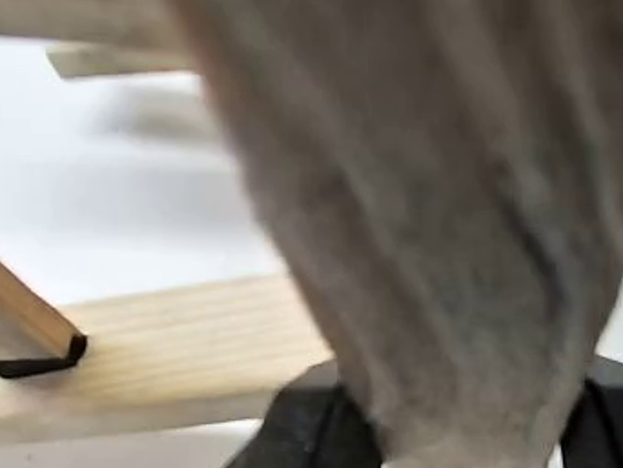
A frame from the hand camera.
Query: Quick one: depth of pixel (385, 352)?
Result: 6.3 cm.
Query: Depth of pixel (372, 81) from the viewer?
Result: 4.8 cm.
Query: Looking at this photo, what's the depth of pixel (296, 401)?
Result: 7.0 cm.
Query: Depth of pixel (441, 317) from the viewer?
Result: 5.8 cm.
